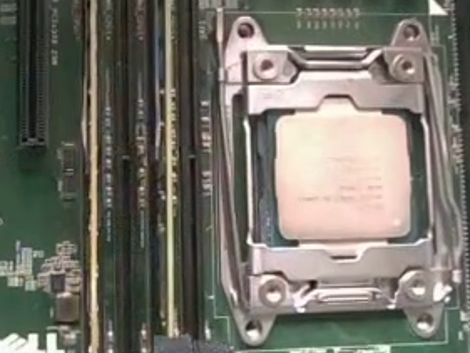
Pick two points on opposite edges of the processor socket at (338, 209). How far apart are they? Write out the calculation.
Actual span: about 8.3 cm
Opposite edges: (338, 47), (338, 312)
Apparent span = 312 - 47 = 265 px
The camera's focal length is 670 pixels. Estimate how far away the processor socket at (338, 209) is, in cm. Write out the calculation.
Depth = focal length * actual span / apparent span = 670 * 8.3 / 265 = 21.0 cm
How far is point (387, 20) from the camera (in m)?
0.220
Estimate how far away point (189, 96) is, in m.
0.210
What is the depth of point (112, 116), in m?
0.207
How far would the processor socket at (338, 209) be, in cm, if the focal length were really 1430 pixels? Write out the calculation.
Depth = focal length * actual span / apparent span = 1430 * 8.3 / 265 = 44.8 cm
